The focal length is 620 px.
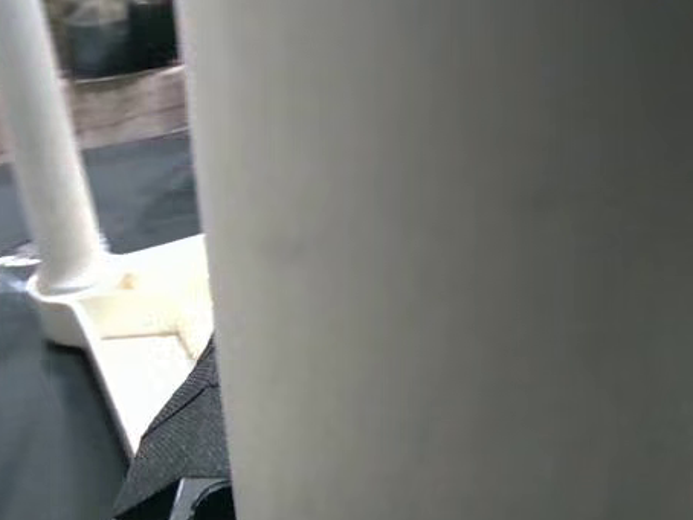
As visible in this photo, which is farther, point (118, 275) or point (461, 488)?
point (118, 275)

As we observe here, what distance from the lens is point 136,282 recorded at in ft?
1.095

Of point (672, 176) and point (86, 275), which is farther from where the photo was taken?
point (86, 275)

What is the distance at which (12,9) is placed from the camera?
0.284 meters

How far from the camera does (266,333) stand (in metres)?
0.061

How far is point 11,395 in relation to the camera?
0.300 m

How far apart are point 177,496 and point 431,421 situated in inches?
1.18

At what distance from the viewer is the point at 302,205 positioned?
0.053m

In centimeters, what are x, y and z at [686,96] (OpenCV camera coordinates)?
(2.7, -1.3, 4.8)

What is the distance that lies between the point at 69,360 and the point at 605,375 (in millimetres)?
319

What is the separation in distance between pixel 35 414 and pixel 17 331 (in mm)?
68

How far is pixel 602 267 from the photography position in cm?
5.3

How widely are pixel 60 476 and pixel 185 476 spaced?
0.233 metres

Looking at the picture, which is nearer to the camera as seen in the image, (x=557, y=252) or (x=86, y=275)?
(x=557, y=252)

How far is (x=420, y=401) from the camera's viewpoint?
5.7cm

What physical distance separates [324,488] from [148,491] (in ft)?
0.065

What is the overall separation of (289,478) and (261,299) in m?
0.020

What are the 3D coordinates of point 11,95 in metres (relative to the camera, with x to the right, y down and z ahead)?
(-0.164, -0.081, 0.295)

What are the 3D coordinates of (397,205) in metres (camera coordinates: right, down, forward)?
(0.004, -0.005, 0.052)

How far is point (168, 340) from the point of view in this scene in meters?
0.339

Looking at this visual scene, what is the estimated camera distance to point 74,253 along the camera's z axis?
32.9 centimetres
